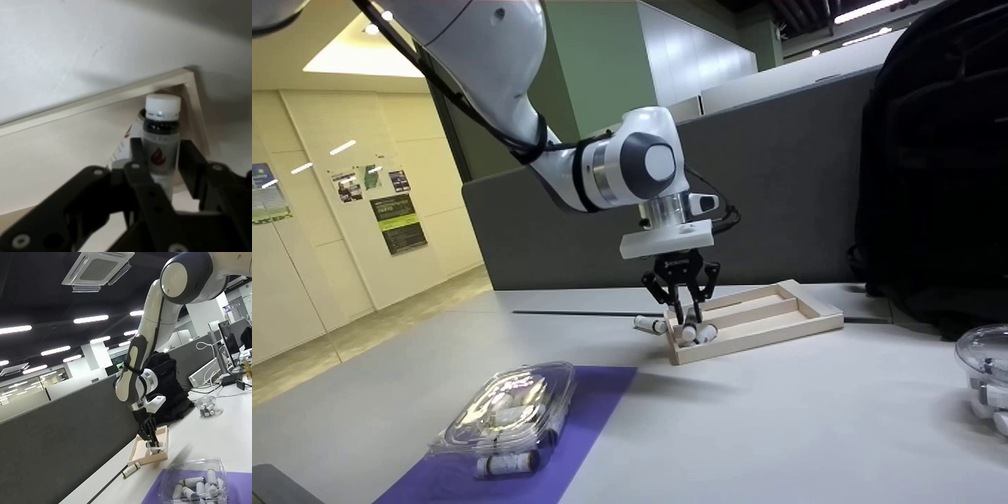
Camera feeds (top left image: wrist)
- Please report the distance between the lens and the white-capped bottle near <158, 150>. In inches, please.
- 6.5 in from the camera.
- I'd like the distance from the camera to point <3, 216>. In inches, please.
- Maybe 9.7 in.
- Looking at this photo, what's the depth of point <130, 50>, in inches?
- It's 7.9 in away.
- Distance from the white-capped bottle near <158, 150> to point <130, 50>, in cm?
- My estimate is 8.5 cm.
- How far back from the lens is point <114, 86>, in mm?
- About 211 mm.
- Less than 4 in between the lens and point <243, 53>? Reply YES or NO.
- NO
